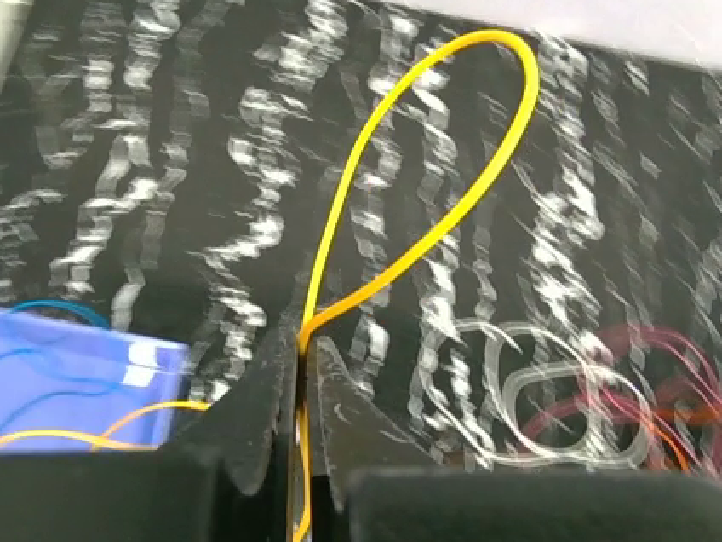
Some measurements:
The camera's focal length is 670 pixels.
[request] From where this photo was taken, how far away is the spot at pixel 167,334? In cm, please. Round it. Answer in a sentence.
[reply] The distance between the camera and the spot at pixel 167,334 comes out to 49 cm.
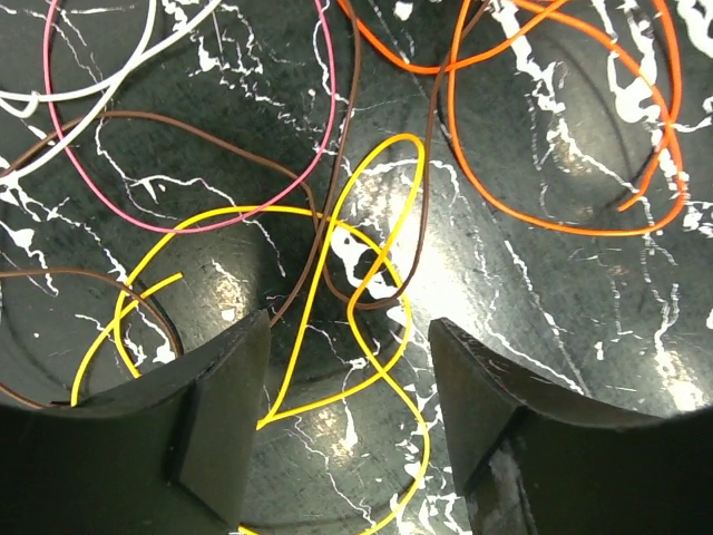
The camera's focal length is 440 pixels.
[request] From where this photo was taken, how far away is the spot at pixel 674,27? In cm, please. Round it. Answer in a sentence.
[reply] The distance between the camera and the spot at pixel 674,27 comes out to 17 cm.
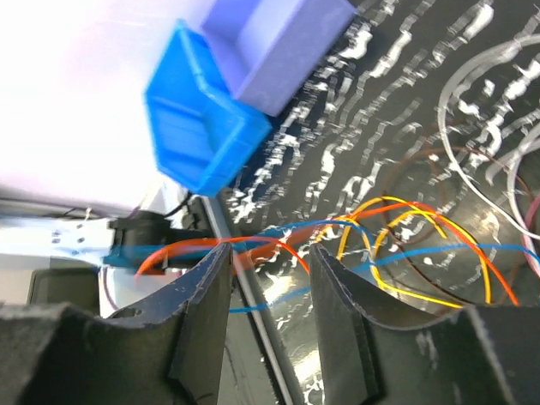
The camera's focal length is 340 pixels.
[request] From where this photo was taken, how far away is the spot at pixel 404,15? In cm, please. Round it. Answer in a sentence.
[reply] The distance between the camera and the spot at pixel 404,15 comes out to 34 cm.
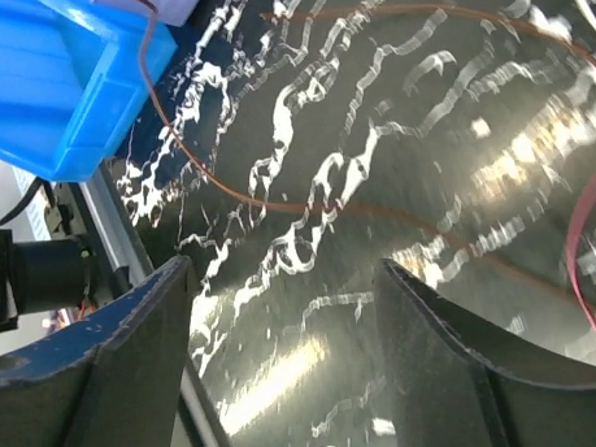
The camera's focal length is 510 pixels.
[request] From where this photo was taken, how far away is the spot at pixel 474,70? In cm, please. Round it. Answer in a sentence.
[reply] The distance between the camera and the spot at pixel 474,70 comes out to 23 cm.
